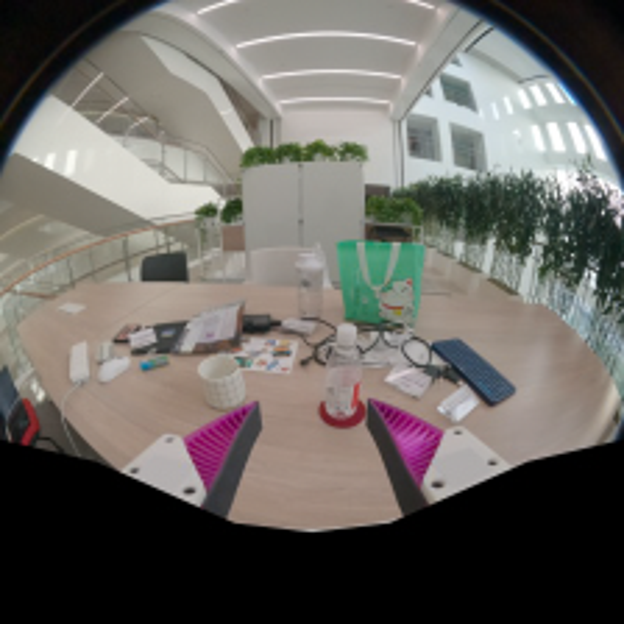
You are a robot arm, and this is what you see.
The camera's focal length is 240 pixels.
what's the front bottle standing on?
A round red coaster
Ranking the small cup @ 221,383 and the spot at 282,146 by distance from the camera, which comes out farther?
The spot at 282,146
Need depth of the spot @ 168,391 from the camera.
Approximately 45 centimeters
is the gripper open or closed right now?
The gripper is open.
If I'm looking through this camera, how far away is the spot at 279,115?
Approximately 599 centimeters
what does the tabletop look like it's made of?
Light wood or wood laminate
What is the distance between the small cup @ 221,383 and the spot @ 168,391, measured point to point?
Approximately 18 centimeters
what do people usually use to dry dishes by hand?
A dish towel
